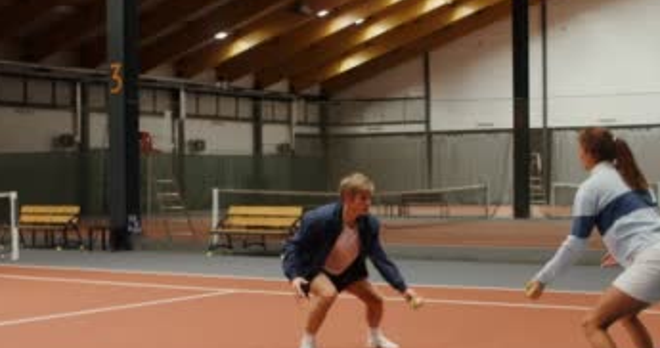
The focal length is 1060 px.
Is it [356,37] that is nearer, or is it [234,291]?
[234,291]

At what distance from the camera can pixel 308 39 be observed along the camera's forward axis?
36.0 meters

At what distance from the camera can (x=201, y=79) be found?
1442 inches

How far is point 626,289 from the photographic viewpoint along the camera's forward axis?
5.07 meters

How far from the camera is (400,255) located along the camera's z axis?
15.4 metres

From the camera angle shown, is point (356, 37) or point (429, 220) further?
point (356, 37)

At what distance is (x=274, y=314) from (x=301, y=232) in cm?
273

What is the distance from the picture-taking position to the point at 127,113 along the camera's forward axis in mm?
16419

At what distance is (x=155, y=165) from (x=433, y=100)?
515 inches

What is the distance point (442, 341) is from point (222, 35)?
25971 mm

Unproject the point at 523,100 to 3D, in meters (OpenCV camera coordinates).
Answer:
(4.64, -1.77, 25.34)

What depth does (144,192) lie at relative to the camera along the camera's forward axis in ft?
93.6

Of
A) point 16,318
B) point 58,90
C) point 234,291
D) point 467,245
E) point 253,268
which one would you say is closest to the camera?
point 16,318

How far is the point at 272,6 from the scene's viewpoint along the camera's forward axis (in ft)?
101

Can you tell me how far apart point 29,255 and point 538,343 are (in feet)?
35.4

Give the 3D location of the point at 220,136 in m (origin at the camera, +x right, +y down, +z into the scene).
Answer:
(-3.90, -1.33, 38.01)

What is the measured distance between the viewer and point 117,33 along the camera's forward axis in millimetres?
16587

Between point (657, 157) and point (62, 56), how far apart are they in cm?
1921

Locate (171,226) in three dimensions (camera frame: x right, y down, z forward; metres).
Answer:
(-3.66, 1.22, 24.40)

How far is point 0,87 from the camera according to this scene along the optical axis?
3082cm

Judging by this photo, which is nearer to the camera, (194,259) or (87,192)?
(194,259)

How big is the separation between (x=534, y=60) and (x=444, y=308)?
2968 cm

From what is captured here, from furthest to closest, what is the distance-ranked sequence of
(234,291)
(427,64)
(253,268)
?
1. (427,64)
2. (253,268)
3. (234,291)
